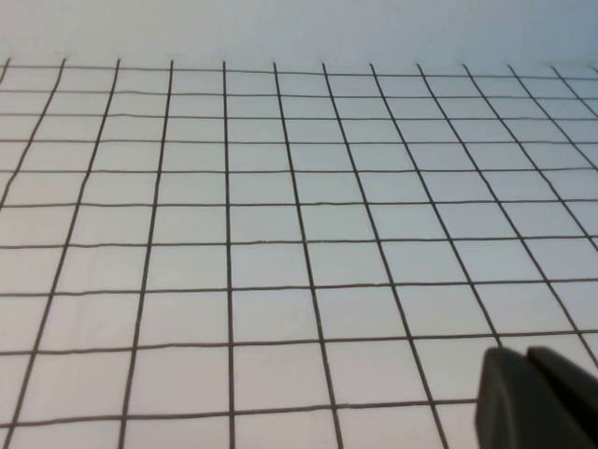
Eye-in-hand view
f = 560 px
<question>I need to know: is point (556, 140) nearer the camera than point (374, 265) is? Return a boolean.</question>
<answer>false</answer>
<question>Point (271, 70) to point (85, 326), how far?</question>
<answer>approx. 0.314 meters</answer>
<question>At what distance from the camera does point (391, 204) appear?</question>
<answer>approx. 0.400 meters</answer>
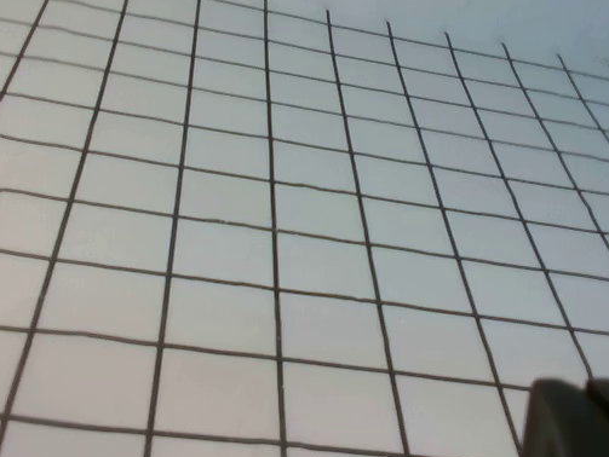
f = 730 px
<question>I need to know: is point (602, 194) nearer the camera than point (206, 387) is? Return a boolean.</question>
<answer>false</answer>
<question>Point (92, 388) to point (426, 190), how far?</question>
<answer>approx. 0.224 meters</answer>
<question>At what distance from the camera does point (426, 190) appear?</question>
<answer>approx. 0.419 meters</answer>
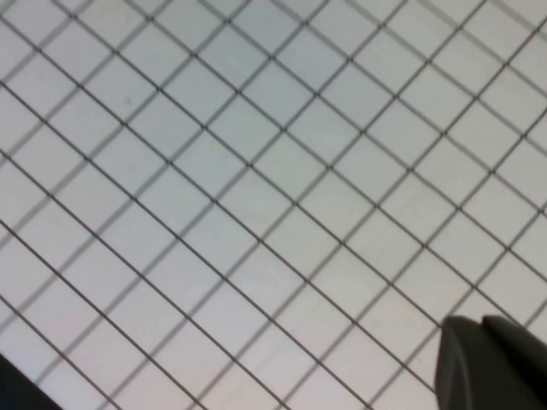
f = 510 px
<question>Point (313, 253) to point (298, 155), how far?</question>
<answer>approx. 0.080 meters</answer>
<question>At what distance from the camera does point (45, 30) appear?</question>
<answer>approx. 0.423 meters</answer>
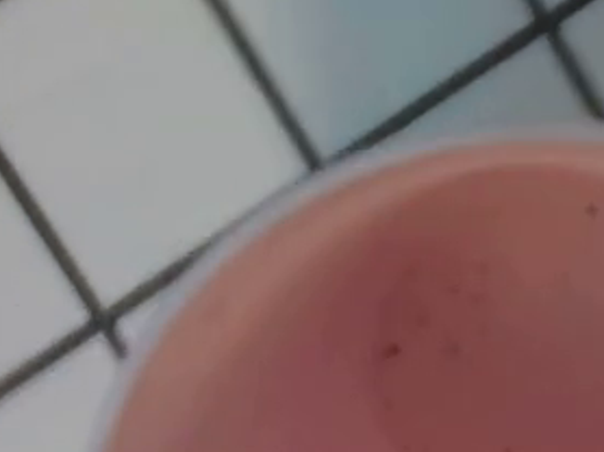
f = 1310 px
<question>Point (563, 29) to point (433, 24), how far?</question>
<answer>approx. 0.022 meters</answer>
<question>At what distance from the camera does point (109, 59) appear?</question>
<answer>approx. 0.222 meters</answer>
